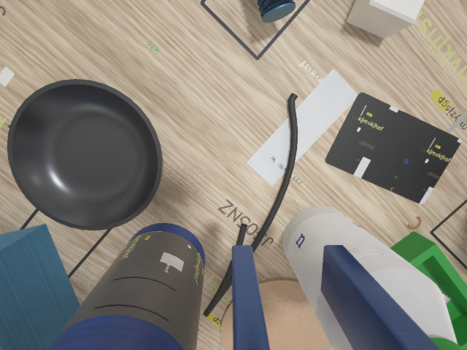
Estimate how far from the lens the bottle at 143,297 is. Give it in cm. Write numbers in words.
eleven centimetres
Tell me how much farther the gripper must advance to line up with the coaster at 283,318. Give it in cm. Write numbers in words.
eight centimetres
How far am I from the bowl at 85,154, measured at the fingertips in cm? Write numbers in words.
fifteen centimetres
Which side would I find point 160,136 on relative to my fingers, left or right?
left
